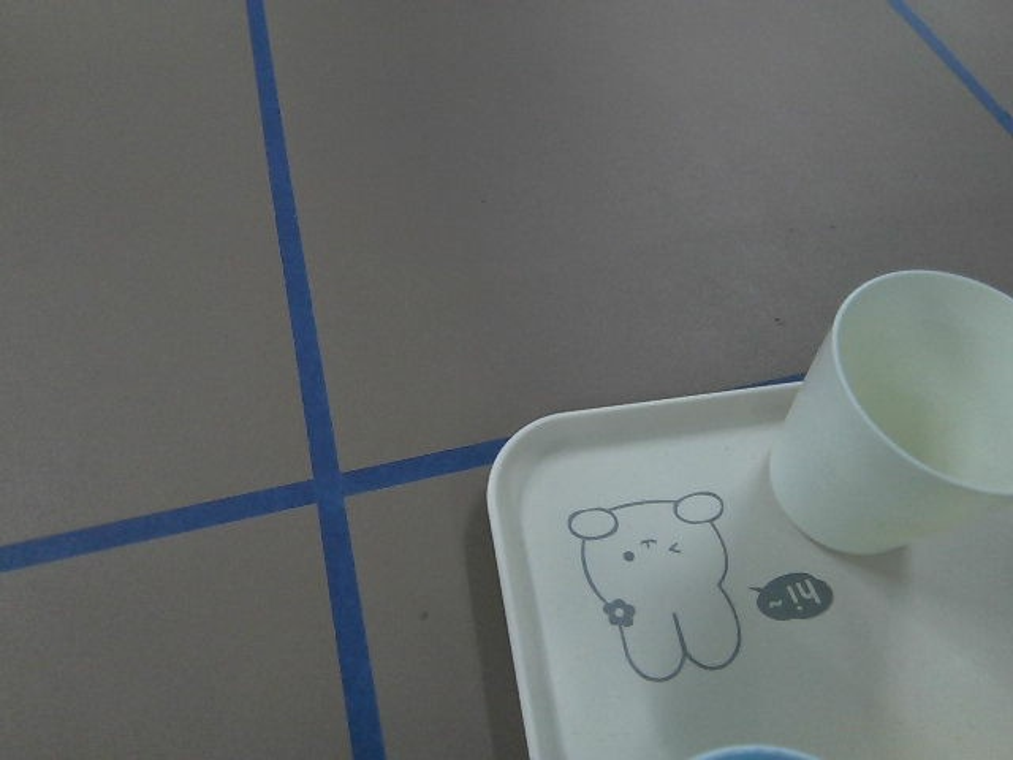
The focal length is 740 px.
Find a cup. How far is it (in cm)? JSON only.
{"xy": [891, 452], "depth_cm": 19.9}
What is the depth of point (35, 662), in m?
0.237
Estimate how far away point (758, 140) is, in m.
0.395
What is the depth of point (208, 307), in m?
0.317
